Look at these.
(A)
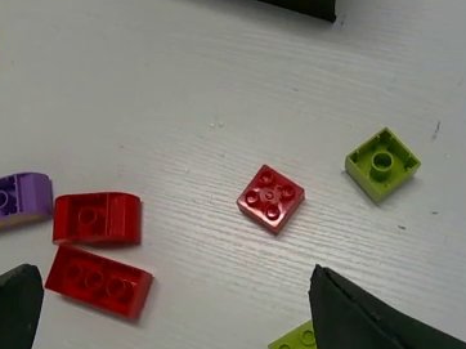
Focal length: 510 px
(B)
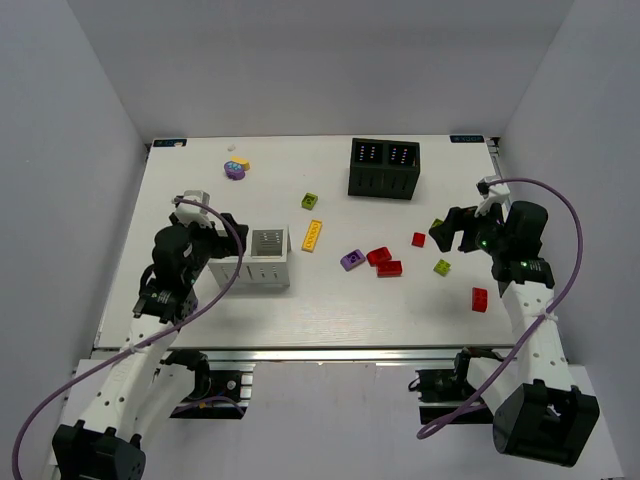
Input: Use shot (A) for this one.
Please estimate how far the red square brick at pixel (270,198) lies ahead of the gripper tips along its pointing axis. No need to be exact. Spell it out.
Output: One hundred thirty-four millimetres
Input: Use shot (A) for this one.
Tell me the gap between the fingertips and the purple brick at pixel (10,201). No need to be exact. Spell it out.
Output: Two hundred fifty-one millimetres
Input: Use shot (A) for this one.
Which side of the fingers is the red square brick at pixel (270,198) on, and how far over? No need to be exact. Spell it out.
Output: Right fifty-three millimetres
